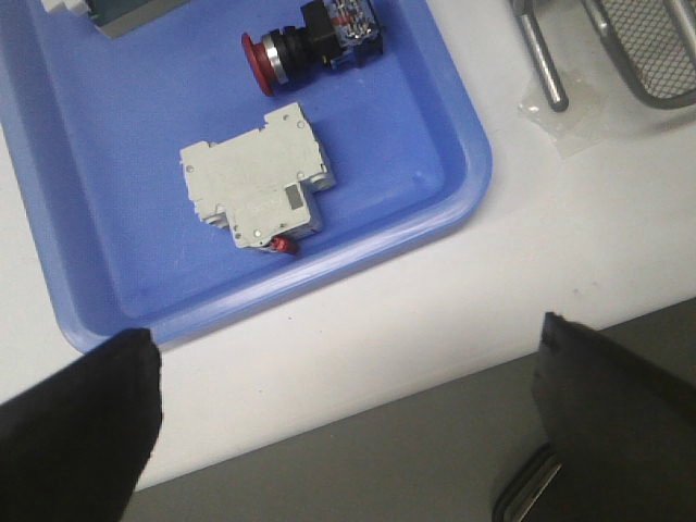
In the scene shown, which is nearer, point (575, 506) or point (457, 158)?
point (575, 506)

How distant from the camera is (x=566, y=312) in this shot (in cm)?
29.1

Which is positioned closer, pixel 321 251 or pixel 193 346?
pixel 321 251

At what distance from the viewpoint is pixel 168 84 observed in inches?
13.77

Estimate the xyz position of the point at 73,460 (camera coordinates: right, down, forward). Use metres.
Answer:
(-0.038, 0.031, 0.074)

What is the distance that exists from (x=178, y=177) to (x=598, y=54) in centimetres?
26.3

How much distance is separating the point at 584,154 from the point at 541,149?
24mm

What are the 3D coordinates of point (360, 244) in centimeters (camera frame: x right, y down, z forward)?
(0.6, 0.4, 28.8)

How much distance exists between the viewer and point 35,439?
2.59 inches

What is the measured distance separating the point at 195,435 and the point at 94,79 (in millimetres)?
239

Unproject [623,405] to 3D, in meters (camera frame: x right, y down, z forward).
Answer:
(0.041, 0.025, 0.079)

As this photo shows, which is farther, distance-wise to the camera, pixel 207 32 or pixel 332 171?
pixel 207 32

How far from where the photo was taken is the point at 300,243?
1.041 feet

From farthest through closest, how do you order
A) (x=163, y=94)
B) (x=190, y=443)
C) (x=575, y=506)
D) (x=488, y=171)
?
(x=163, y=94) > (x=190, y=443) > (x=488, y=171) > (x=575, y=506)

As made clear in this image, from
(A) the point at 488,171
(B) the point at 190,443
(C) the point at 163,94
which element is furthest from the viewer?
(C) the point at 163,94

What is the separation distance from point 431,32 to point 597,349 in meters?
0.248

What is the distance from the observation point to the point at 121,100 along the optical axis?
1.159ft

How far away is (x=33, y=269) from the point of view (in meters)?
0.352

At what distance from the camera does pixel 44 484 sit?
6.8 centimetres

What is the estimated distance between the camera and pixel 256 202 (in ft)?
0.952

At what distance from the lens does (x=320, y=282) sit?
31.7 cm

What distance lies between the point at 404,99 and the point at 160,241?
0.175 m

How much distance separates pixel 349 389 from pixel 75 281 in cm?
17.3
